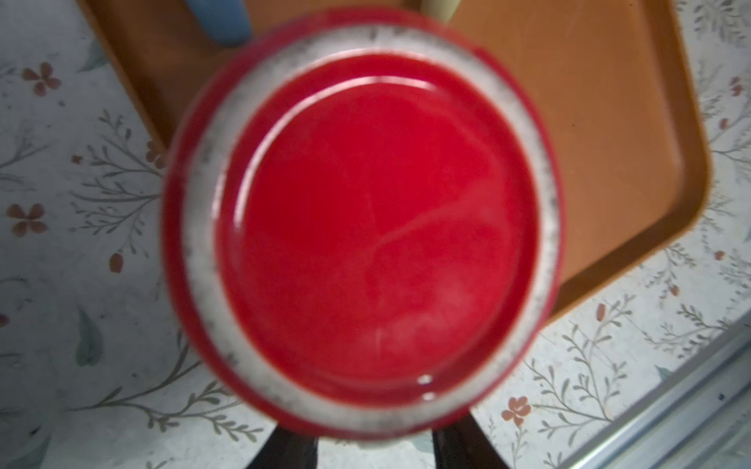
1. To get farther from the blue mug at (223, 18), which way should the gripper slide sideways in the camera's view, left or right?
1: right 2: left
1
2. If I add a logo on one half, which half keeps it off the blue mug at (223, 18), left or right?
1: left 2: right
2
